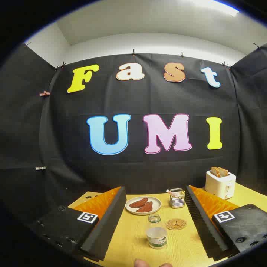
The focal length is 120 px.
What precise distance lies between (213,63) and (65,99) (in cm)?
148.3

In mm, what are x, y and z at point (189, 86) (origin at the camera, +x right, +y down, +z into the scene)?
(438, -460, 850)

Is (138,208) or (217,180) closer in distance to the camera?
(217,180)

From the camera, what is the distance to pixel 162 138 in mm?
781

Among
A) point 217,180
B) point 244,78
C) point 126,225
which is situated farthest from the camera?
point 244,78

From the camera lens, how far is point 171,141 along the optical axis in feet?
2.549

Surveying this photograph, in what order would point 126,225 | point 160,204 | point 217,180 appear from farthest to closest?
point 160,204 → point 217,180 → point 126,225

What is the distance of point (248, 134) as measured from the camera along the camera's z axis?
2.364ft

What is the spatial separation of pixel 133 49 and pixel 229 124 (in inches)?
49.43

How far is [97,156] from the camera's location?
78.8 cm

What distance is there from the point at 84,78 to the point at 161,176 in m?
1.076

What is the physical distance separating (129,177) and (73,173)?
1.423 ft

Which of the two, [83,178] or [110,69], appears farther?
[110,69]

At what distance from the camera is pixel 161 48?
951mm

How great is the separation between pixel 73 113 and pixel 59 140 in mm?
252

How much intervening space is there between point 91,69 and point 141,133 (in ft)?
2.633

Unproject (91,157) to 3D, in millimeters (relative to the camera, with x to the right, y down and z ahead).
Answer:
(-295, 182, 790)

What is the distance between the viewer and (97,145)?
2.586ft

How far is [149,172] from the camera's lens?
75.8cm

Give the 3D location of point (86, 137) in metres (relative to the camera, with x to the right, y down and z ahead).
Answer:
(-0.333, 0.028, 0.806)

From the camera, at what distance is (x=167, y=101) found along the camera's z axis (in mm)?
826

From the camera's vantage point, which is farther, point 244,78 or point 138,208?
point 244,78

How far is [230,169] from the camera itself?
0.756 m
